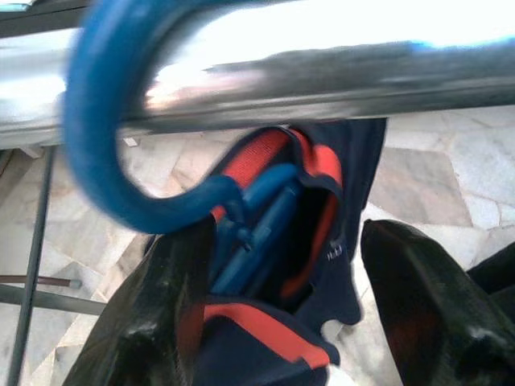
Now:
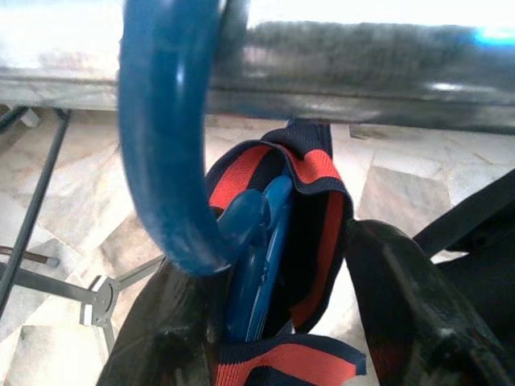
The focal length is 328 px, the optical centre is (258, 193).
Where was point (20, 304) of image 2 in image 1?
[50, 327]
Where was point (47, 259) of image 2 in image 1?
[69, 282]
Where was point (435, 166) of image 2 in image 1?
[434, 138]
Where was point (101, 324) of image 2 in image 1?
hidden
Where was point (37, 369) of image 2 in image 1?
out of view
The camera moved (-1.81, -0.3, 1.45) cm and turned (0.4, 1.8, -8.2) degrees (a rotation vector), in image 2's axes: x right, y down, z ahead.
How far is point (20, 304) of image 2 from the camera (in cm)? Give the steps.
Match in image 1: (50, 327)
Lens distortion: small
With the camera's turn undone = (50, 327) rotated by (-0.4, -1.8, 8.2) degrees = (17, 300)
Parallax in y = 300 - 304 = -4 px, too small to triangulate
Estimated depth ≈ 87.4 cm
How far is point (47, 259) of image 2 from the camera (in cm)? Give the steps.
Match in image 1: (69, 282)
Lens distortion: small
With the camera's turn undone = (69, 282) rotated by (-0.4, -1.8, 8.2) degrees = (43, 257)
Parallax in x = 43 - 47 = -4 px, too small to triangulate
Estimated depth ≈ 90.7 cm
